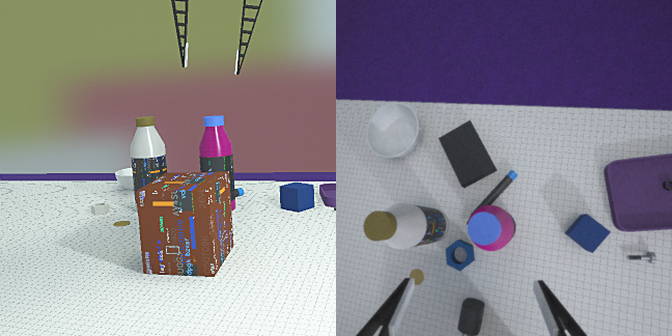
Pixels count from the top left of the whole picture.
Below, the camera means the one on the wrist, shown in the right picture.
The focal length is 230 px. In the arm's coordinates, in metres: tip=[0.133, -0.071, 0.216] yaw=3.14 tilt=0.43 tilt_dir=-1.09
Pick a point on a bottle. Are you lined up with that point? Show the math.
Bottle: pixel (490, 228)
Spot straight below the gripper: (503, 247)
Offset right in the picture ≈ 0.000 m
Offset up in the picture ≈ 0.031 m
Picture right, in the arm's axes = (cos(yaw), sin(yaw)) = (cos(3.14), sin(3.14)) = (-1.000, 0.002)
Picture up, in the arm's axes = (-sin(yaw), cos(yaw)) = (-0.002, -1.000)
Move = offset right · picture right + offset up · picture up = 0.000 · (-1.000, 0.002) + 0.031 · (-0.002, -1.000) = (0.000, -0.031) m
Goal = tip + move = (0.133, -0.071) + (0.000, -0.031) = (0.133, -0.102) m
Distance to move = √(0.000² + (-0.031)²) = 0.031 m
Lined up (within 0.02 m)? 0.031 ≥ 0.02, so no
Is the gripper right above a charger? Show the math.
Charger: pixel (471, 318)
Spot straight below the gripper: (503, 247)
Offset right in the picture ≈ -0.040 m
Offset up in the picture ≈ -0.087 m
Picture right, in the arm's axes = (cos(yaw), sin(yaw)) = (cos(3.14), sin(3.14)) = (-1.000, 0.002)
Picture up, in the arm's axes = (-sin(yaw), cos(yaw)) = (-0.002, -1.000)
Move = offset right · picture right + offset up · picture up = -0.040 · (-1.000, 0.002) + (-0.087) · (-0.002, -1.000) = (0.040, 0.087) m
Goal = tip + move = (0.133, -0.071) + (0.040, 0.087) = (0.173, 0.016) m
Distance to move = √(0.040² + 0.087²) = 0.096 m
Lined up (within 0.02 m)? 0.096 ≥ 0.02, so no
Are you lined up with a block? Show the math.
Block: pixel (587, 233)
Spot straight below the gripper: (503, 247)
Offset right in the picture ≈ 0.108 m
Offset up in the picture ≈ 0.025 m
Picture right, in the arm's axes = (cos(yaw), sin(yaw)) = (cos(3.14), sin(3.14)) = (-1.000, 0.002)
Picture up, in the arm's axes = (-sin(yaw), cos(yaw)) = (-0.002, -1.000)
Move = offset right · picture right + offset up · picture up = 0.108 · (-1.000, 0.002) + 0.025 · (-0.002, -1.000) = (-0.108, -0.025) m
Goal = tip + move = (0.133, -0.071) + (-0.108, -0.025) = (0.025, -0.096) m
Distance to move = √((-0.108)² + (-0.025)²) = 0.111 m
Lined up (within 0.02 m)? 0.111 ≥ 0.02, so no
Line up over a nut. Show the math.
Nut: pixel (452, 258)
Spot straight below the gripper: (503, 247)
Offset right in the picture ≈ -0.075 m
Offset up in the picture ≈ -0.016 m
Picture right, in the arm's axes = (cos(yaw), sin(yaw)) = (cos(3.14), sin(3.14)) = (-1.000, 0.002)
Picture up, in the arm's axes = (-sin(yaw), cos(yaw)) = (-0.002, -1.000)
Move = offset right · picture right + offset up · picture up = -0.075 · (-1.000, 0.002) + (-0.016) · (-0.002, -1.000) = (0.075, 0.016) m
Goal = tip + move = (0.133, -0.071) + (0.075, 0.016) = (0.208, -0.055) m
Distance to move = √(0.075² + 0.016²) = 0.077 m
Already lined up (within 0.02 m)? 0.077 ≥ 0.02, so no
